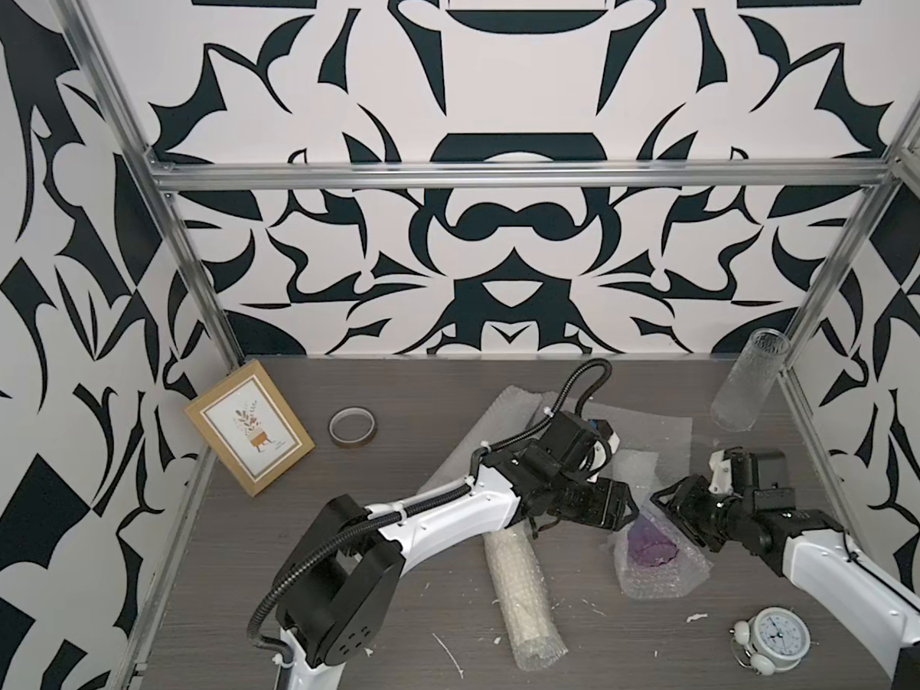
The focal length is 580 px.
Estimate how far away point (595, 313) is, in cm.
118.5
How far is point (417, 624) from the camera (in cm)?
87.6
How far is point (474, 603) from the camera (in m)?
0.903
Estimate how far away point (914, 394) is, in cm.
90.1
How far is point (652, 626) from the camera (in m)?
0.885
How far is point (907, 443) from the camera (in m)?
0.920
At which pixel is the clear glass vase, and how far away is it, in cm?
(739, 398), 109.0 cm
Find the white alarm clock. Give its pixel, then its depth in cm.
(775, 639), 82.6 cm
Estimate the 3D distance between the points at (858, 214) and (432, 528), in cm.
94.3
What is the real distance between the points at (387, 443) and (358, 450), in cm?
5.5
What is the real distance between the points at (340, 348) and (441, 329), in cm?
22.6
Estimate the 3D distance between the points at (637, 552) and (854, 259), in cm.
67.7
